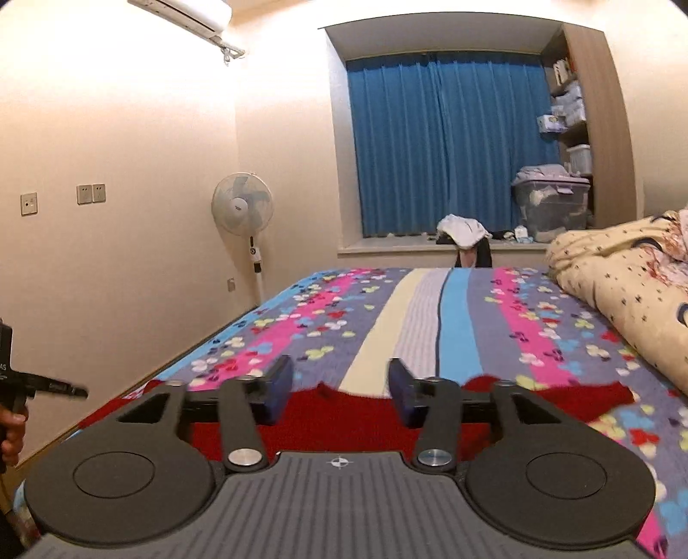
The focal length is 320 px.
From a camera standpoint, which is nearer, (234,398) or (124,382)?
(234,398)

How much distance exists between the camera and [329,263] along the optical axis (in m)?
2.32

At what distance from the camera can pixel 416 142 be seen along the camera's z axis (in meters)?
2.49

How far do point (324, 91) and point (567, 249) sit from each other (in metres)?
1.88

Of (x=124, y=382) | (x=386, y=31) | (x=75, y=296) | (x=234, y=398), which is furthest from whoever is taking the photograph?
(x=386, y=31)

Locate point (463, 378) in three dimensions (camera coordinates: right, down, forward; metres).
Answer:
(0.255, 0.187, 0.615)

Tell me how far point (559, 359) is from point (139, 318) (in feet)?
5.84

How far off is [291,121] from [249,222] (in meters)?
0.82

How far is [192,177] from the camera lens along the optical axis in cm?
184.4

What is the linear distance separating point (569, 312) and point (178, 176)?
82.08 inches

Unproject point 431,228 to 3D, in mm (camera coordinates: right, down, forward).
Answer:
(771, -506, 2638)

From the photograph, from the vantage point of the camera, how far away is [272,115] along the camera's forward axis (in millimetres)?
2143

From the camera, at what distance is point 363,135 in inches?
102.90

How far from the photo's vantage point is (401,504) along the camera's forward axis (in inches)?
1.75

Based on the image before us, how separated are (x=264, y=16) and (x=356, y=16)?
2.629 feet

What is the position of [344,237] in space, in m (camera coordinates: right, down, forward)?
(0.029, -0.363, 2.287)

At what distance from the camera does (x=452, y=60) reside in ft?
7.20

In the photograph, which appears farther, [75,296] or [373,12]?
[373,12]

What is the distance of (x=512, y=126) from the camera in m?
2.21

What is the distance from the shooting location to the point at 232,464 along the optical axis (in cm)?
5.4

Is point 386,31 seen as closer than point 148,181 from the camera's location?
No

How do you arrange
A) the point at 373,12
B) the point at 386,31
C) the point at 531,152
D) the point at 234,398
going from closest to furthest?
the point at 234,398
the point at 373,12
the point at 386,31
the point at 531,152

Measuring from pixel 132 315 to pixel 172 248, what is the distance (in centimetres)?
48.8
